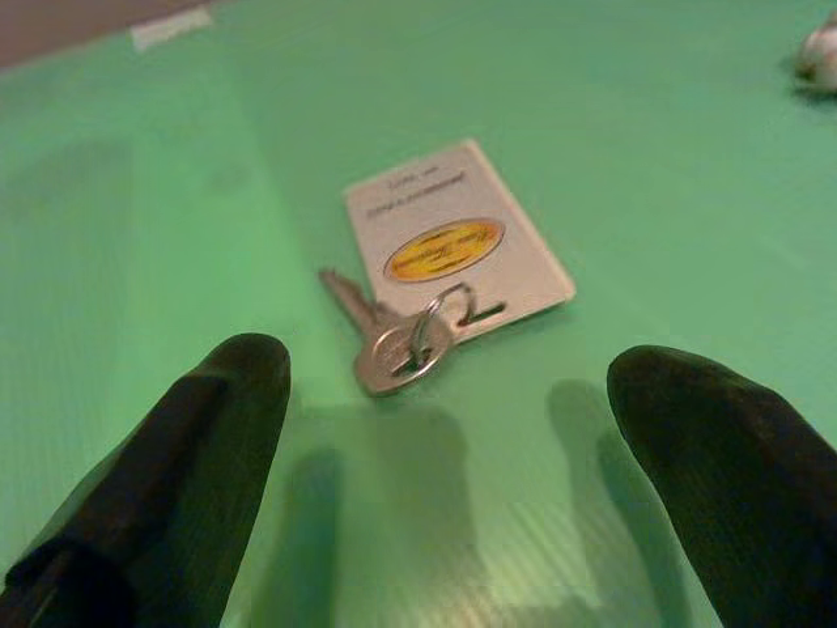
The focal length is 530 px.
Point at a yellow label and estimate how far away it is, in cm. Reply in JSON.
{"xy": [458, 245], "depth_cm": 17.0}
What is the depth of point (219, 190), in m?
0.230
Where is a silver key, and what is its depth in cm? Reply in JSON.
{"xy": [387, 366], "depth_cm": 14.3}
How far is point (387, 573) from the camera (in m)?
0.121
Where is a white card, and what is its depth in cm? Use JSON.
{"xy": [440, 223], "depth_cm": 18.0}
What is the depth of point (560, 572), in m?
0.119
